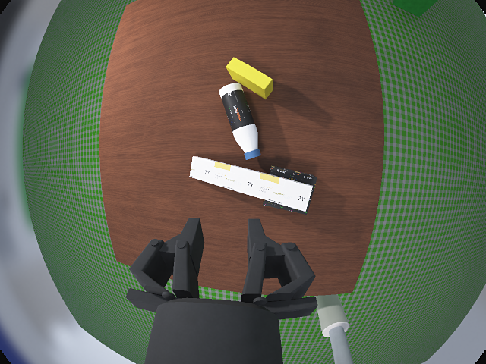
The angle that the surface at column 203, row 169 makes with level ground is 13 degrees.
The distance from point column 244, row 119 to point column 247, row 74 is 8 centimeters.
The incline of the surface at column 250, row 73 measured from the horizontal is 0 degrees.
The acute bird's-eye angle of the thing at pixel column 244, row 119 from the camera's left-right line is 72 degrees.
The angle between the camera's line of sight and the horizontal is 77 degrees.
